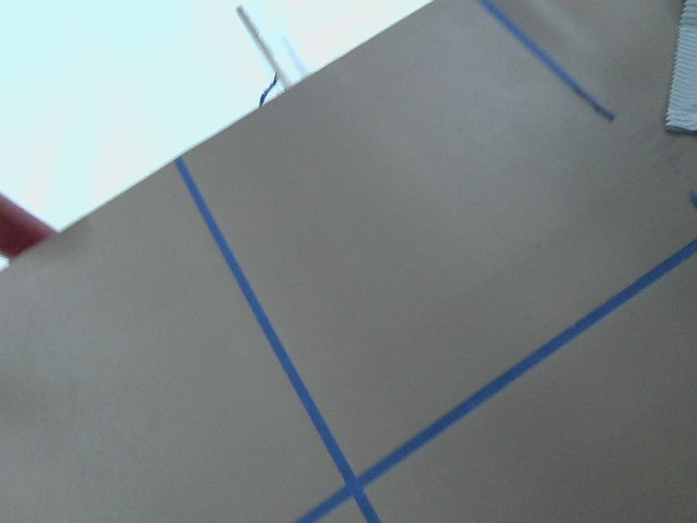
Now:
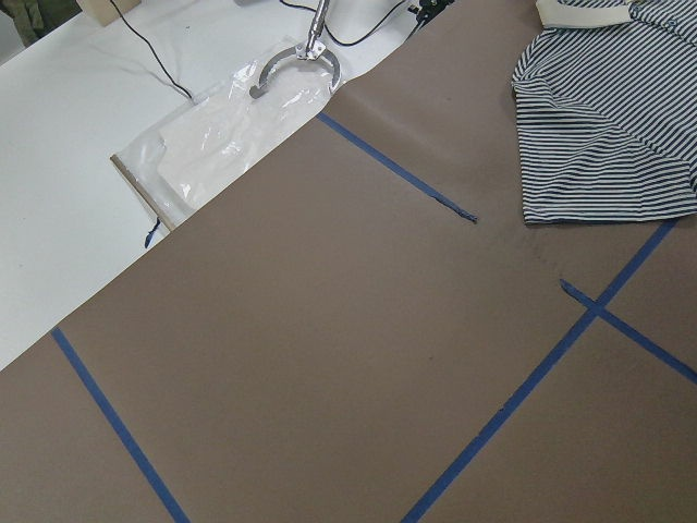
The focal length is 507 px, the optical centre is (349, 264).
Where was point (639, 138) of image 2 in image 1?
out of view
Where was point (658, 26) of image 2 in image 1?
out of view
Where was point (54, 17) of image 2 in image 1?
out of view
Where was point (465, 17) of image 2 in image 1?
out of view
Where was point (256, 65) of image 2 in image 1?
out of view
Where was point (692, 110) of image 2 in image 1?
out of view
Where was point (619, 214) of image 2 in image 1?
out of view
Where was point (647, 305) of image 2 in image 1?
out of view
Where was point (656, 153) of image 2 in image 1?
out of view
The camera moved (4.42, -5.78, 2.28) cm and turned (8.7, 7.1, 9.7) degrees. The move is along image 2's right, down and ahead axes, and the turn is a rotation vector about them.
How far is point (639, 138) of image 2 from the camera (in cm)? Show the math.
In image 1: out of view, so can't triangulate
Depth ~ 55.7 cm
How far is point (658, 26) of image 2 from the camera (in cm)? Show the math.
In image 1: out of view, so can't triangulate
Depth ~ 63.1 cm
